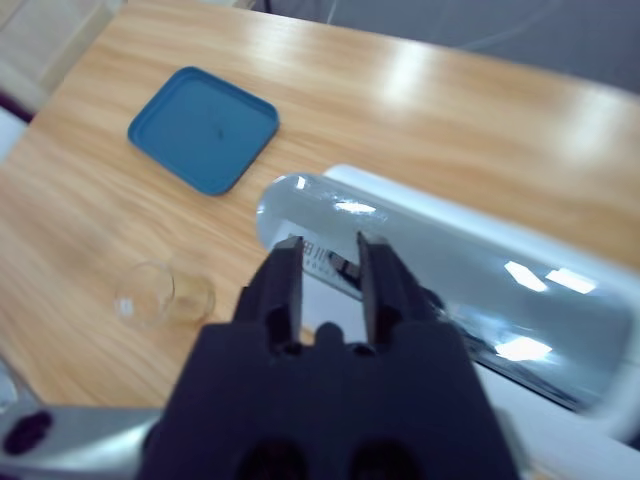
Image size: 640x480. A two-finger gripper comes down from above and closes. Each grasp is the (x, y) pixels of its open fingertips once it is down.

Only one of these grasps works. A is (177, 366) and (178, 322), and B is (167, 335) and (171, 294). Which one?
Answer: B

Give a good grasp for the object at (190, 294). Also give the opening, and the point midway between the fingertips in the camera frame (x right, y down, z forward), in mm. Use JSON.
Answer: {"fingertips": [[159, 329], [173, 262]], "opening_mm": 90, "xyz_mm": [-216, 54, 396]}

